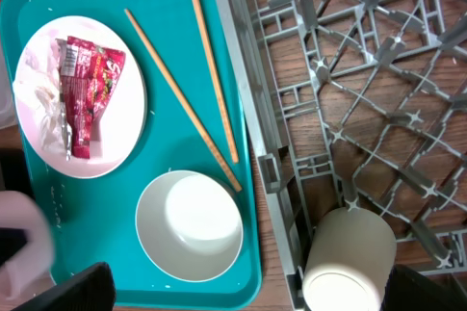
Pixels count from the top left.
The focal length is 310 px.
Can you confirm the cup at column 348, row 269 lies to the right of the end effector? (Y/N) Y
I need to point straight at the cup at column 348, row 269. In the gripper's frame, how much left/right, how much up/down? right by 0.069 m, down by 0.085 m
